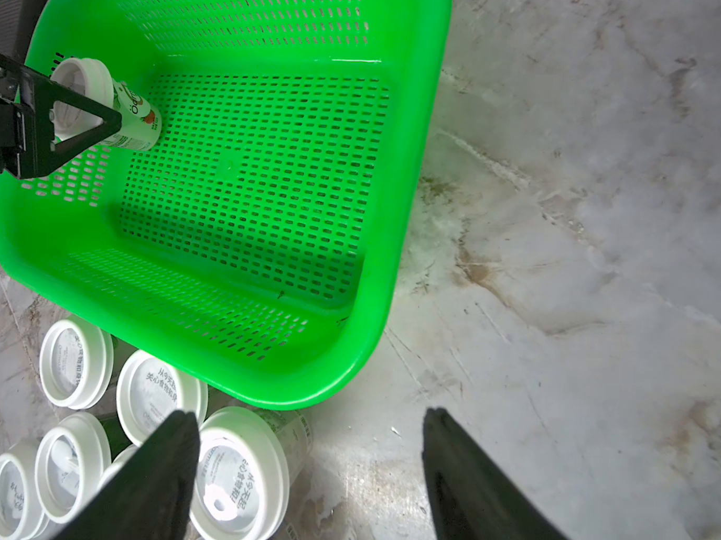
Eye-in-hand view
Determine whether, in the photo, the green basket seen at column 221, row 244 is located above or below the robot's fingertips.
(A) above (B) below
(A)
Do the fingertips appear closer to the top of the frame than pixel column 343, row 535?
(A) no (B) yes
(B)
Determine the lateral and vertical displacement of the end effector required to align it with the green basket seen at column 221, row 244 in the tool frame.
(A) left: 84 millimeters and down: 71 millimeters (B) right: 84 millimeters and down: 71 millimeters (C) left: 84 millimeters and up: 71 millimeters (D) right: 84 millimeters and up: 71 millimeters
(A)
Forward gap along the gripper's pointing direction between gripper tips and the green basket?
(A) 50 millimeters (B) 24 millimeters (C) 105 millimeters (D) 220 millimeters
(D)
